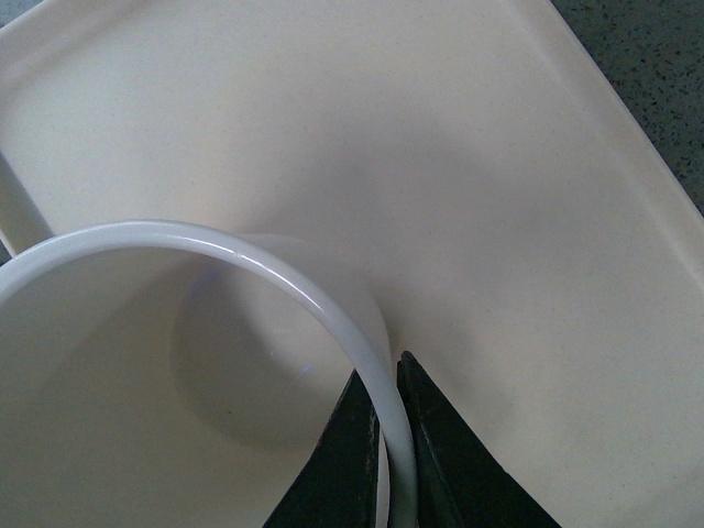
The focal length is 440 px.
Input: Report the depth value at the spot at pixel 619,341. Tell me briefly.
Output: Around 0.172m.
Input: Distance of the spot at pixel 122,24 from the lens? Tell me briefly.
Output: It's roughly 0.174m from the lens.
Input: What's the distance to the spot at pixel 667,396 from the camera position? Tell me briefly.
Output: It's roughly 0.172m from the lens.
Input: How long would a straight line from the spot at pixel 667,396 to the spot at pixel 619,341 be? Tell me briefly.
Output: It's about 0.029m.
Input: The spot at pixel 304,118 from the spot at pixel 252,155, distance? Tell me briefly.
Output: Estimated: 0.025m.
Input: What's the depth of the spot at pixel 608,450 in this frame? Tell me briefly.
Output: I'd estimate 0.170m.
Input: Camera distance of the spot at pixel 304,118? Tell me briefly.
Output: Around 0.174m.
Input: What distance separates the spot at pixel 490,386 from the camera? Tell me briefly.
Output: The camera is 0.170m from the spot at pixel 490,386.
